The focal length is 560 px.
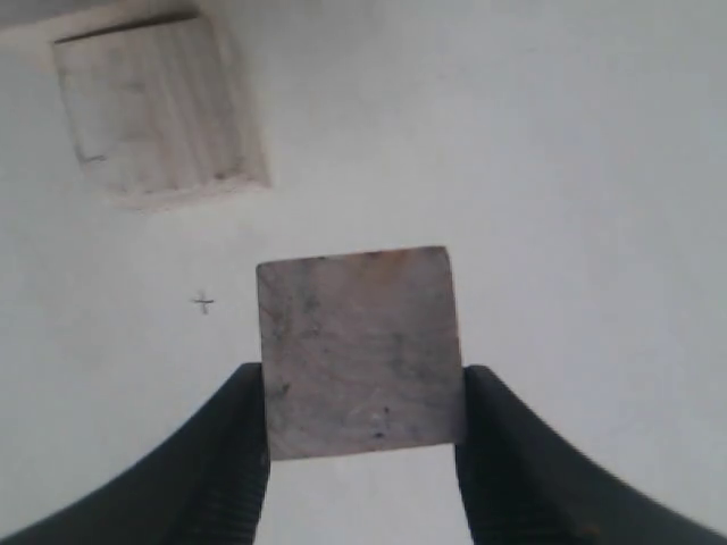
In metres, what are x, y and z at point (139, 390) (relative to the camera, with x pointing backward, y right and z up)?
(-0.221, -0.087, -0.055)

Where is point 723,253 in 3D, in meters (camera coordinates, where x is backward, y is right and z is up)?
(-0.222, 0.142, -0.002)

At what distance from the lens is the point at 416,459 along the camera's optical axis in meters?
0.081

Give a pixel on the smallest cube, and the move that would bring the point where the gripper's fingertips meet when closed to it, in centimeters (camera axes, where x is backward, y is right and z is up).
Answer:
(359, 352), offset (2.2, -0.2, 1.6)

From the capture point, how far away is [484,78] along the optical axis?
21.9 centimetres

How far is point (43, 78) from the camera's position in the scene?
218 mm

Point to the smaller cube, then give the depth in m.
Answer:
[158, 105], 0.162 m

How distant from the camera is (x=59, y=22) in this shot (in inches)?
6.10

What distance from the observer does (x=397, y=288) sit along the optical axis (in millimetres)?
99

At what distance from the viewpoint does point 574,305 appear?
22.2cm

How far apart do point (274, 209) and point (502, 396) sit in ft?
0.473

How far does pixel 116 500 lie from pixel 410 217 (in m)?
0.167

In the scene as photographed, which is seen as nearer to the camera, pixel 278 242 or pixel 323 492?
pixel 323 492

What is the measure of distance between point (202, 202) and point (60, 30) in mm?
78

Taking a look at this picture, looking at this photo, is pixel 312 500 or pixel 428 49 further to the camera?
pixel 428 49

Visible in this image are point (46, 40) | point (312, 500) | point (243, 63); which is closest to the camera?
point (312, 500)

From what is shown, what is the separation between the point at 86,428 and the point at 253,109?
0.141 metres

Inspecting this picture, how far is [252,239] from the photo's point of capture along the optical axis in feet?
0.722

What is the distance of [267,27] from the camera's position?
0.217m
